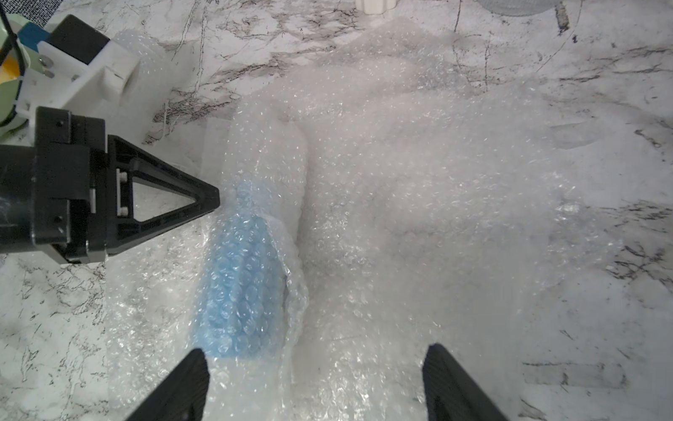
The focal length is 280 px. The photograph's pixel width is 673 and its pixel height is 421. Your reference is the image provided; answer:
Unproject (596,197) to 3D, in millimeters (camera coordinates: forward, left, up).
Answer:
(251, -205, 9)

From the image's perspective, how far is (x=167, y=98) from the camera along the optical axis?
370 millimetres

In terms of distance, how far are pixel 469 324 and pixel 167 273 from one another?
27.9cm

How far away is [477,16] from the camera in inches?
13.56

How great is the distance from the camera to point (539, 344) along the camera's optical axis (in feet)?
0.719

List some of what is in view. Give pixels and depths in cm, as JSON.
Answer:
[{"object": "blue vase", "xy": [240, 278], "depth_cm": 19.5}, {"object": "bubble wrap", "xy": [415, 208], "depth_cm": 26.7}]

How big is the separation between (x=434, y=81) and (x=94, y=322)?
42.7cm

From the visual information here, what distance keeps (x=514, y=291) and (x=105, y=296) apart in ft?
1.251

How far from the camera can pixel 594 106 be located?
282 mm

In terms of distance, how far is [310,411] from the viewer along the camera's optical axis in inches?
8.56

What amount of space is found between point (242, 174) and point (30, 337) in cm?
29.4

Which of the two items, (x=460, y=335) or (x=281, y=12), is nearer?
(x=460, y=335)

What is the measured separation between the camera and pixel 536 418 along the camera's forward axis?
0.204 meters

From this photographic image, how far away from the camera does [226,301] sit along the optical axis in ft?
0.616

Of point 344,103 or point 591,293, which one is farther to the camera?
point 344,103

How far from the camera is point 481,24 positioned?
13.36 inches

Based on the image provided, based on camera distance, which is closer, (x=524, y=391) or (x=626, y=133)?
(x=524, y=391)

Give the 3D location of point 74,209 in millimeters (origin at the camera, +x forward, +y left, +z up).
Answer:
(147, 152, 0)
